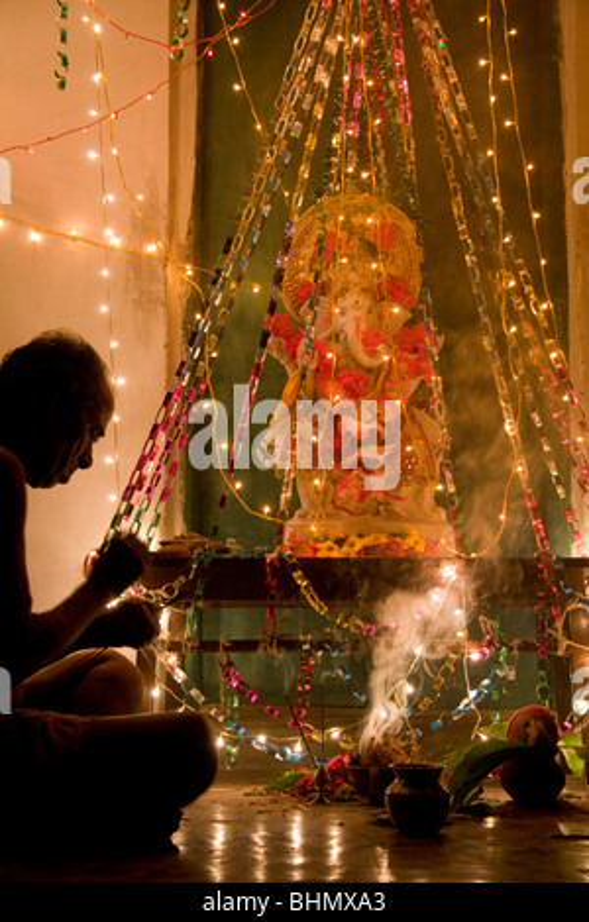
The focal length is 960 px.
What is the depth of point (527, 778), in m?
3.035
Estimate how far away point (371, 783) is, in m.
3.094
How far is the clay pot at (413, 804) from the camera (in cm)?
257.0
